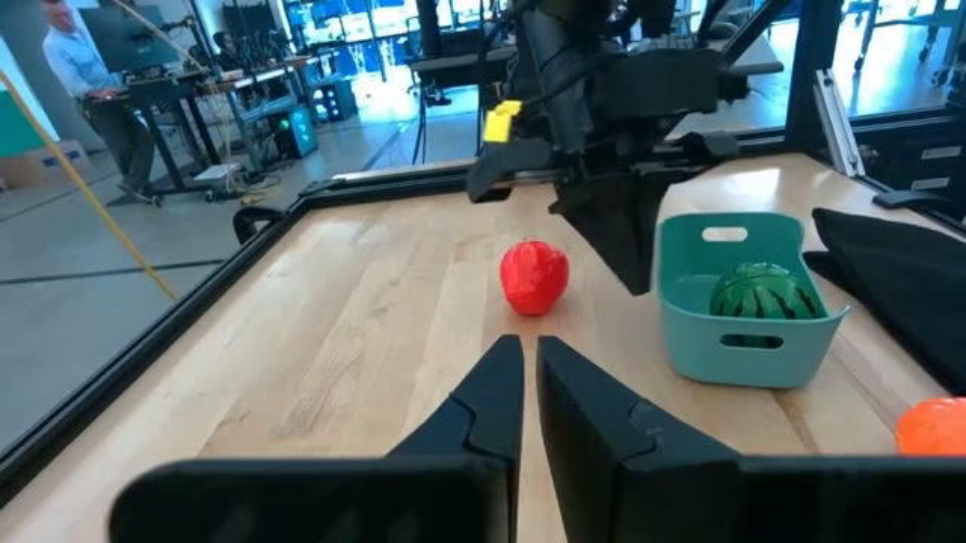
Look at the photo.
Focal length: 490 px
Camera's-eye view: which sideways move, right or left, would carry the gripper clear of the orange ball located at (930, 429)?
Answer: Left
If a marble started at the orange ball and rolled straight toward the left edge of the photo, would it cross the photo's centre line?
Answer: Yes
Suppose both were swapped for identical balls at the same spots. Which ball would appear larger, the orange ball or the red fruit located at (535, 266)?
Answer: The orange ball
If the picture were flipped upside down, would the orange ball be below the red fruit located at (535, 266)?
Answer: No
